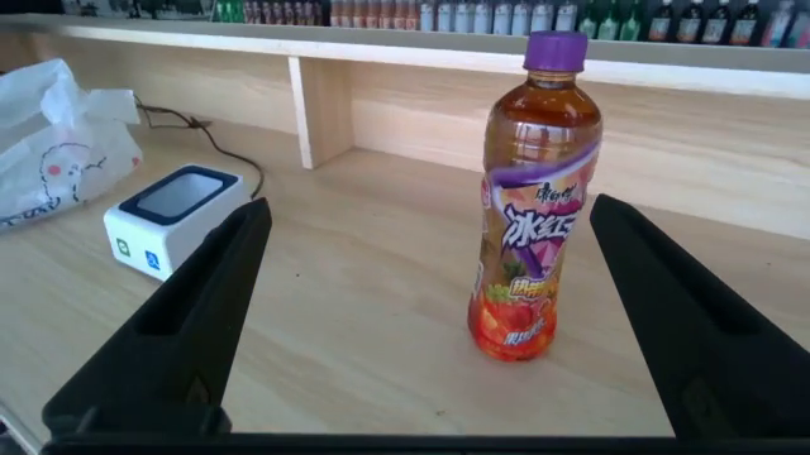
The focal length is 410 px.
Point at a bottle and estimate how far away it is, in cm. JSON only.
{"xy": [544, 125], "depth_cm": 21.4}
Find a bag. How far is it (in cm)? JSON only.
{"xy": [68, 147], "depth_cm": 49.9}
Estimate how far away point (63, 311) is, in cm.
36.4
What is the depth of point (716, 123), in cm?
40.3
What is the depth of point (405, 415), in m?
0.276
